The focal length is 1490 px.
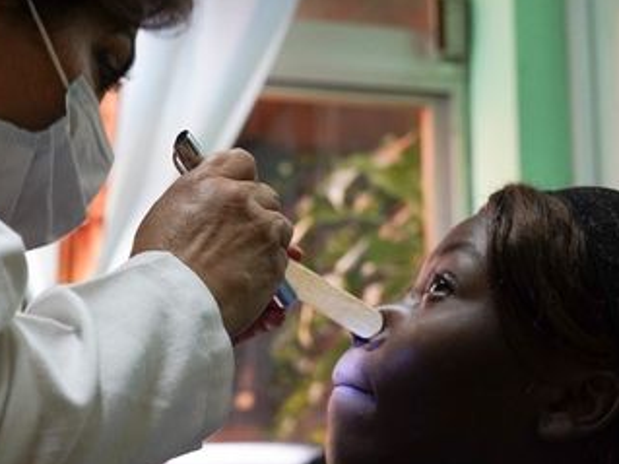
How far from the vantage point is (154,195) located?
2595 mm

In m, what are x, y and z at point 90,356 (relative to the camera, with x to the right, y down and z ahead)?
(-0.11, 0.06, 0.77)

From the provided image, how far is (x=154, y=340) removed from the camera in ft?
2.64

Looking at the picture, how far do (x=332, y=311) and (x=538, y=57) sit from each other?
6.15 ft

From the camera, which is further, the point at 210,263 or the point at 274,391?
the point at 274,391

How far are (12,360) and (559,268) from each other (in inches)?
23.5

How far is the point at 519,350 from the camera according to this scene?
4.04 feet

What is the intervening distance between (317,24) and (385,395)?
1.86 metres

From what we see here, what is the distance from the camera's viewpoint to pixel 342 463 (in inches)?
49.2

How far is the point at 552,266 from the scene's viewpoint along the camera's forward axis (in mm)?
1224

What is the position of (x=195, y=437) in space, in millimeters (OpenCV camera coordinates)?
(-63, 114, 825)

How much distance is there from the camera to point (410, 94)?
10.3 ft

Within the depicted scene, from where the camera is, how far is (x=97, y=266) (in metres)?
2.52

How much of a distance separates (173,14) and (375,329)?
316 millimetres

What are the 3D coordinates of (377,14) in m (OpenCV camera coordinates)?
(0.14, -0.45, 3.11)

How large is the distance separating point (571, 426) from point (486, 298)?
0.13m

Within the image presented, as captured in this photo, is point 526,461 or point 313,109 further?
point 313,109

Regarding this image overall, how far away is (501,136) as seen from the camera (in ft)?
9.83

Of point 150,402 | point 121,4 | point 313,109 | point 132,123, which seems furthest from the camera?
point 313,109

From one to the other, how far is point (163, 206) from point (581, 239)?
1.38 ft

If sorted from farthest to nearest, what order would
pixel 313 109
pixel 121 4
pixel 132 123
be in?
1. pixel 313 109
2. pixel 132 123
3. pixel 121 4

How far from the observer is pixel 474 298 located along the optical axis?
1.26 m
